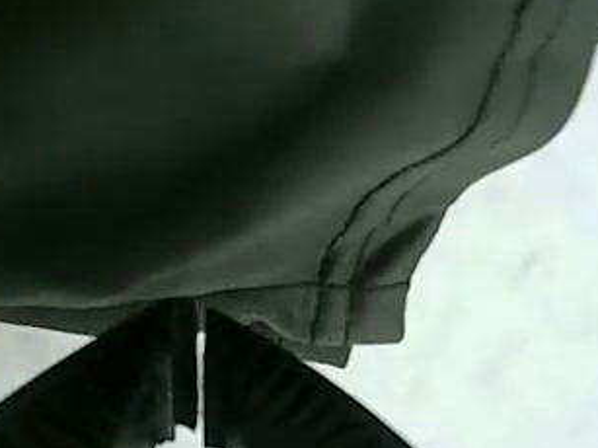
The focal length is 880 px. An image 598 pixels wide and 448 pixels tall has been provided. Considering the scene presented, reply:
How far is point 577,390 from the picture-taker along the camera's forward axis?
0.176m

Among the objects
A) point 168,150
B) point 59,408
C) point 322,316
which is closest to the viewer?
point 59,408

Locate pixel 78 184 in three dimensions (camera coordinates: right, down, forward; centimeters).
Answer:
(-3.5, -0.6, 13.7)

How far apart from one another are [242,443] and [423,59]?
0.061 meters

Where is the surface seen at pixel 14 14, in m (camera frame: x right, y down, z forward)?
(-0.042, -0.031, 0.126)

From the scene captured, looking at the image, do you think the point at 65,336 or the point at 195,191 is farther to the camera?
the point at 65,336

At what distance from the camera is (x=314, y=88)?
0.130m

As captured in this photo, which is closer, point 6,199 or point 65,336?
point 6,199

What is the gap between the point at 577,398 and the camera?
17.8cm

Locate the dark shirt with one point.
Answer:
(86,12)

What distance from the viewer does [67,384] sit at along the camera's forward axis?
113 millimetres

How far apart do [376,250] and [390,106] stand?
3.0 centimetres

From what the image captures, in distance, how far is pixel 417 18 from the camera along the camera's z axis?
12.6 centimetres

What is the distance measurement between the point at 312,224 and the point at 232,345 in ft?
0.087

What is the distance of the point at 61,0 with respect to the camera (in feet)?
0.408

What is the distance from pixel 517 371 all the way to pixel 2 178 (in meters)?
0.103

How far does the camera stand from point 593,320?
0.168 m

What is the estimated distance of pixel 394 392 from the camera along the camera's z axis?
17.7cm
